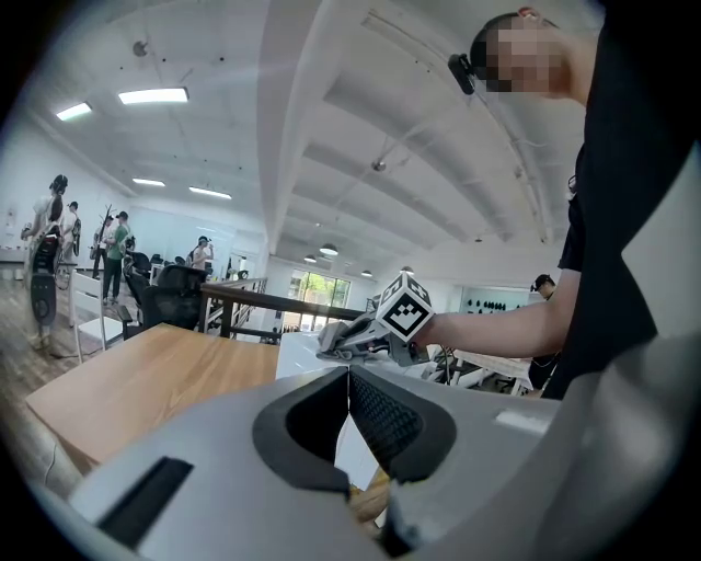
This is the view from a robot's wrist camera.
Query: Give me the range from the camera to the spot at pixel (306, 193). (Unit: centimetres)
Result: 418.0
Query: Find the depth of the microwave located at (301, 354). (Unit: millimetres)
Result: 324
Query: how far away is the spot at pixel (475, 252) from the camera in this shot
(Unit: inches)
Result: 185.9
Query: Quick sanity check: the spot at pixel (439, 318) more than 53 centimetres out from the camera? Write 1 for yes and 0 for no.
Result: 0
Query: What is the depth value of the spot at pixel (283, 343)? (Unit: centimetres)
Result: 36.2
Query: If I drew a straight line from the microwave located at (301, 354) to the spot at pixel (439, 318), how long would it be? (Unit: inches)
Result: 11.0
